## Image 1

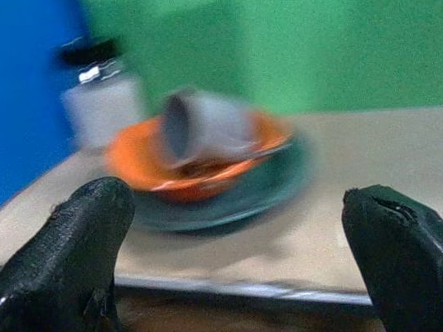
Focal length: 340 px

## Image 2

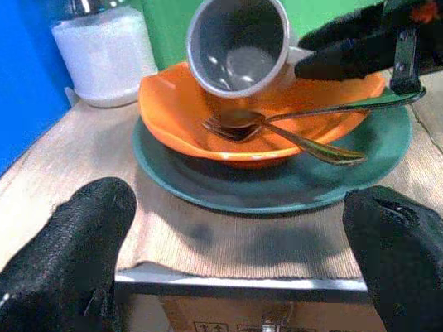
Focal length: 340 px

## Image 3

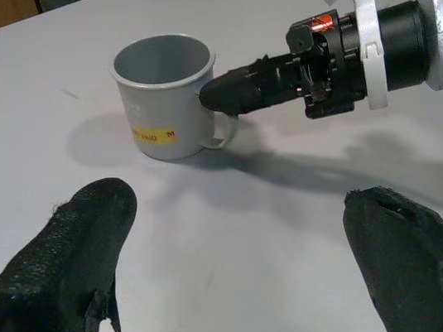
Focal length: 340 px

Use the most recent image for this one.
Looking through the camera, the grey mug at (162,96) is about 10.1 in away.
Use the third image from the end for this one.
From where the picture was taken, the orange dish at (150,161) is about 15.6 in away.
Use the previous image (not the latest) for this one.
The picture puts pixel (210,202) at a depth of 8.7 in.
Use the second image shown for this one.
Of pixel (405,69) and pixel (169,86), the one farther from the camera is pixel (169,86).
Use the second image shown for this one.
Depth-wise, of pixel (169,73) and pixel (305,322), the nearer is pixel (169,73).
